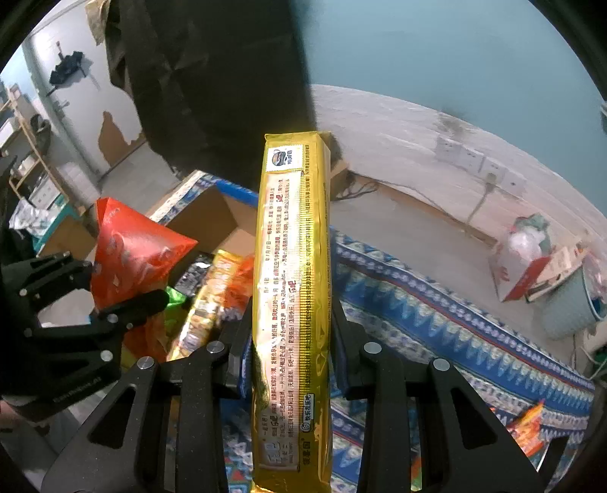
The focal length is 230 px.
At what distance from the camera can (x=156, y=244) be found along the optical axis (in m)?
0.122

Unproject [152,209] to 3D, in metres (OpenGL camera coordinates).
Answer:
(-0.359, 0.091, -0.510)

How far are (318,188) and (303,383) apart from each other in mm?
84

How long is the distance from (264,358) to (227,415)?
0.237m

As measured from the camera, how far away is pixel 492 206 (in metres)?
0.587

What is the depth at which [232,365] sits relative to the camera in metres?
0.071

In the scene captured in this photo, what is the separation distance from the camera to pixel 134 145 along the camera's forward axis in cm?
185.0

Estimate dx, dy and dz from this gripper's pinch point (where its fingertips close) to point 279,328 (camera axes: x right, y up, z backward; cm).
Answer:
(-0.7, 0.5, 4.4)

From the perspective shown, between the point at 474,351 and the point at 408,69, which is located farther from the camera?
the point at 408,69

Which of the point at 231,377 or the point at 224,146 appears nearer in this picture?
the point at 231,377

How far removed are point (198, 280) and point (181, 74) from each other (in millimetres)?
502

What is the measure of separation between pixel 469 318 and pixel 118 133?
2726mm

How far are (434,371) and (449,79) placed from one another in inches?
28.76

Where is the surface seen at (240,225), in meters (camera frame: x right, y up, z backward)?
(-0.097, 0.037, -0.417)

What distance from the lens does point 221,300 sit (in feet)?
0.987

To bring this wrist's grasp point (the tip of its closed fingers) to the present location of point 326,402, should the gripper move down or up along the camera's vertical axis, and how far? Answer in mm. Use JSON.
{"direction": "down", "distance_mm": 26}

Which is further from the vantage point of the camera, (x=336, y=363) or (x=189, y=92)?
(x=189, y=92)

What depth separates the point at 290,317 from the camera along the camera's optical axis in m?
0.086

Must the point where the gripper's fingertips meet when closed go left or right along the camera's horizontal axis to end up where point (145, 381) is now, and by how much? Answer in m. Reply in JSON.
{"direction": "left", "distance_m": 0.049}

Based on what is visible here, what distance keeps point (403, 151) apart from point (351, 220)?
1.073 feet

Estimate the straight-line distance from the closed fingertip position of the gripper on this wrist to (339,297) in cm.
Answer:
20.3

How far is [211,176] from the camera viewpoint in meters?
0.531

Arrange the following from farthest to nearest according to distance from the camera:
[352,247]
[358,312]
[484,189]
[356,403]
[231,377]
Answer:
[484,189] > [352,247] > [358,312] > [356,403] > [231,377]

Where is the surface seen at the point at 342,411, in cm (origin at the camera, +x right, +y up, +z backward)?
(5.6, -19.3, -21.8)

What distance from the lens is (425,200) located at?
0.801 metres

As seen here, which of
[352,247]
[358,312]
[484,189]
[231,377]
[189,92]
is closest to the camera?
[231,377]

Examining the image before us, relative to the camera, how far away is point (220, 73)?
48.5 centimetres
